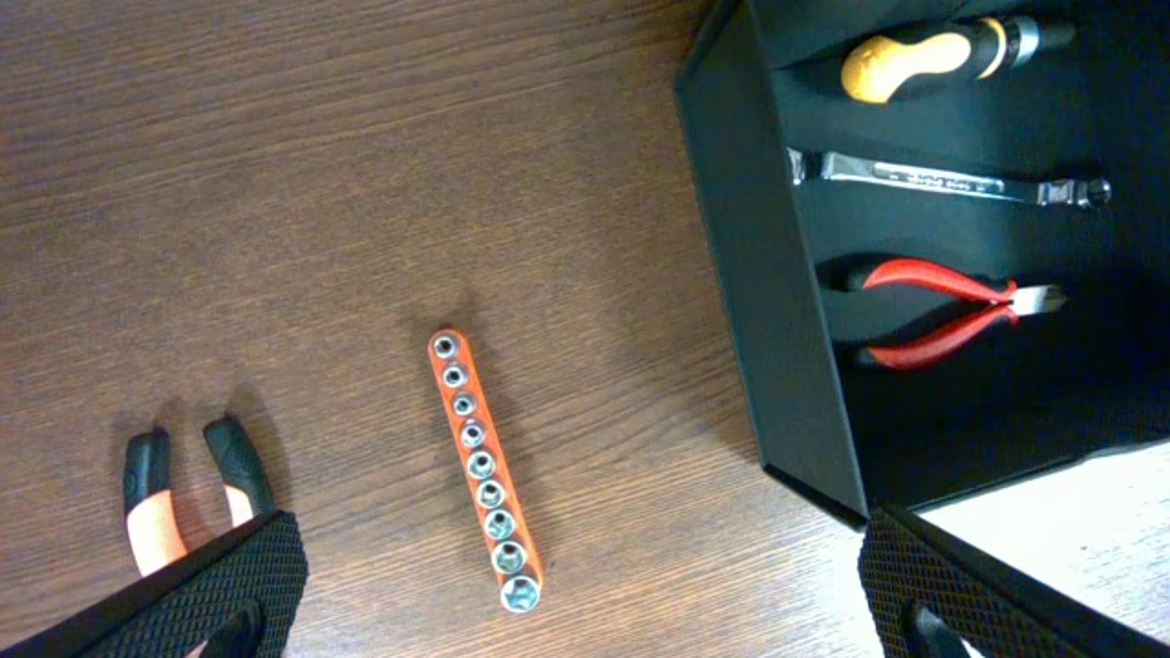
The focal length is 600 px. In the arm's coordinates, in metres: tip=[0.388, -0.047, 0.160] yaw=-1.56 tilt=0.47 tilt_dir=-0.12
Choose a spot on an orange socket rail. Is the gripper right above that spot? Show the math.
Orange socket rail: pixel (487, 465)
Going straight down, the gripper lands at: (559, 409)
Error right in the picture ≈ -0.030 m
Error up in the picture ≈ -0.021 m
Picture right, in the arm's axes = (cos(yaw), sin(yaw)) = (cos(-1.56), sin(-1.56)) = (0.011, -1.000)
Picture up, in the arm's axes = (-sin(yaw), cos(yaw)) = (1.000, 0.011)
Move = error right * picture right + error up * picture up = -0.030 * (0.011, -1.000) + (-0.021) * (1.000, 0.011) = (-0.021, 0.030) m
Goal = tip + move = (0.388, -0.047) + (-0.021, 0.030) = (0.367, -0.017) m
Length of the move = sqrt((-0.021)^2 + 0.030^2) = 0.037 m
Lined up (within 0.02 m)? 0.037 >= 0.02, so no
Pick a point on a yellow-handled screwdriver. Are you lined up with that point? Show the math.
Yellow-handled screwdriver: pixel (924, 53)
Going straight down, the gripper lands at: (559, 409)
Error right in the picture ≈ 0.149 m
Error up in the picture ≈ 0.151 m
Picture right, in the arm's axes = (cos(yaw), sin(yaw)) = (cos(-1.56), sin(-1.56)) = (0.011, -1.000)
Picture up, in the arm's axes = (-sin(yaw), cos(yaw)) = (1.000, 0.011)
Move = error right * picture right + error up * picture up = 0.149 * (0.011, -1.000) + 0.151 * (1.000, 0.011) = (0.153, -0.147) m
Goal = tip + move = (0.388, -0.047) + (0.153, -0.147) = (0.541, -0.194) m
Length of the move = sqrt(0.153^2 + (-0.147)^2) = 0.212 m
Lined up (within 0.02 m)? 0.212 >= 0.02, so no
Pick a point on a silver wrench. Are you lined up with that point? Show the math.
Silver wrench: pixel (942, 180)
Going straight down, the gripper lands at: (559, 409)
Error right in the picture ≈ 0.174 m
Error up in the picture ≈ 0.106 m
Picture right, in the arm's axes = (cos(yaw), sin(yaw)) = (cos(-1.56), sin(-1.56)) = (0.011, -1.000)
Picture up, in the arm's axes = (-sin(yaw), cos(yaw)) = (1.000, 0.011)
Move = error right * picture right + error up * picture up = 0.174 * (0.011, -1.000) + 0.106 * (1.000, 0.011) = (0.108, -0.173) m
Goal = tip + move = (0.388, -0.047) + (0.108, -0.173) = (0.496, -0.220) m
Length of the move = sqrt(0.108^2 + (-0.173)^2) = 0.204 m
Lined up (within 0.02 m)? 0.204 >= 0.02, so no
